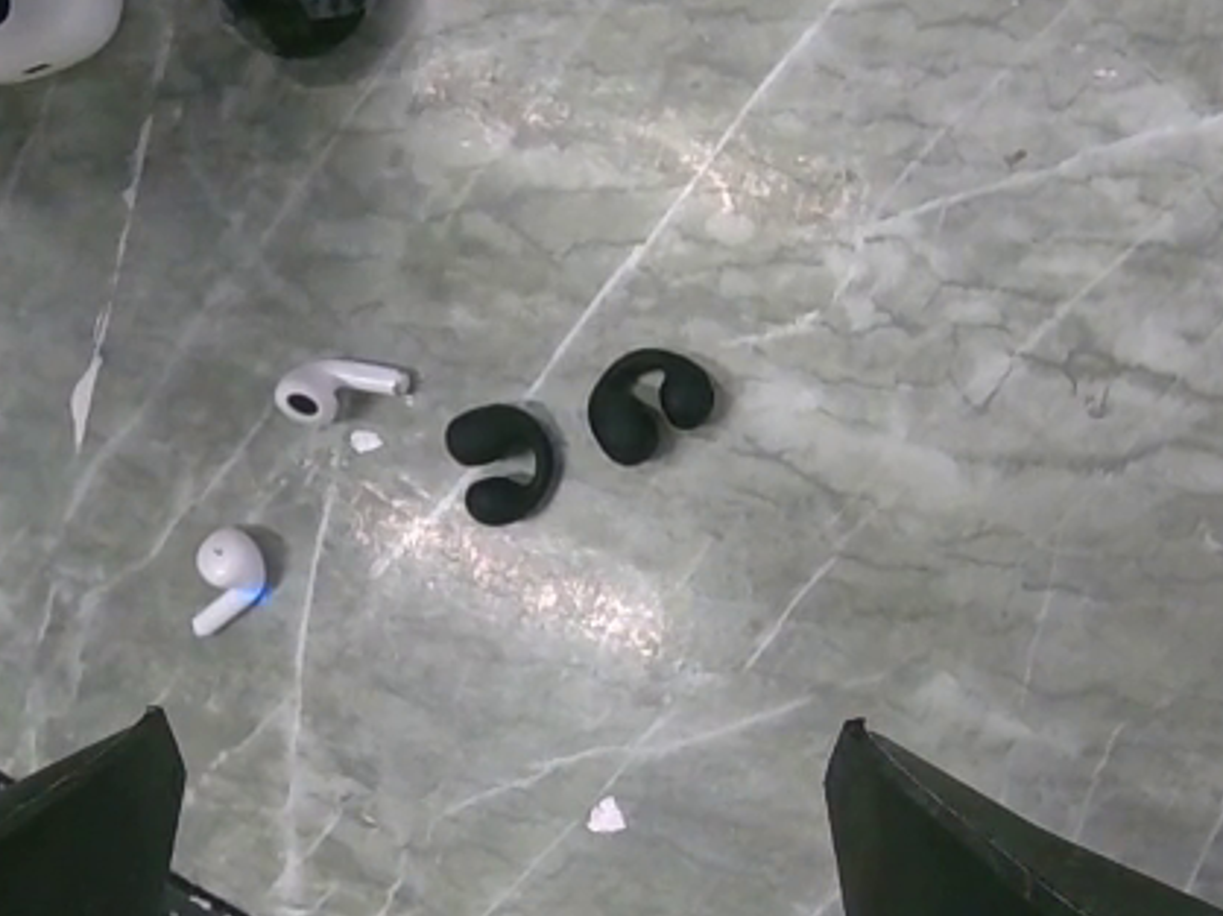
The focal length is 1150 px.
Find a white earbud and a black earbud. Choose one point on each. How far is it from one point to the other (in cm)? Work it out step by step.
White earbud: at (229, 560), depth ≈ 28.6 cm
Black earbud: at (624, 425), depth ≈ 24.4 cm
Gap across the image ≈ 9.9 cm
Depth gap = 28.6 − 24.4 = 4.2 cm
Straight-line distance = √(gap across the image² + depth gap²) = √(9.9² + 4.2²) = 10.8 cm
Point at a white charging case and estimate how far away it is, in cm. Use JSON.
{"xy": [21, 30], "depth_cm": 27.8}
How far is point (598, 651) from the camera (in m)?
0.265
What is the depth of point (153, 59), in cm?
28.7
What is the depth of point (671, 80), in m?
0.241
